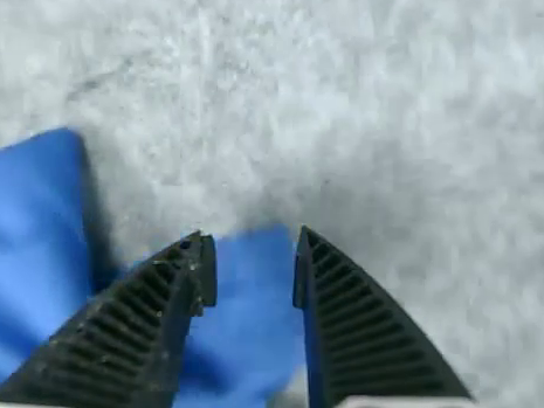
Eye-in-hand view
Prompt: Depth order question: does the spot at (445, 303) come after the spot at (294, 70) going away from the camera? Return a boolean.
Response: true

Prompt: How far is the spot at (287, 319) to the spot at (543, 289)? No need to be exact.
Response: 7 cm

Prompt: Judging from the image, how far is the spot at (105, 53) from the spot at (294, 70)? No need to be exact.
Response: 4 cm

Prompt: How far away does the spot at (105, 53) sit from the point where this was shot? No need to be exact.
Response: 12 cm

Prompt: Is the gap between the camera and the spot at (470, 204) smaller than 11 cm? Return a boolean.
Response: false

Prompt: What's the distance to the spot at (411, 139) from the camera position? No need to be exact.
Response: 13 cm

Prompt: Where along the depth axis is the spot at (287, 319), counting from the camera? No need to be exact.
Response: 15 cm

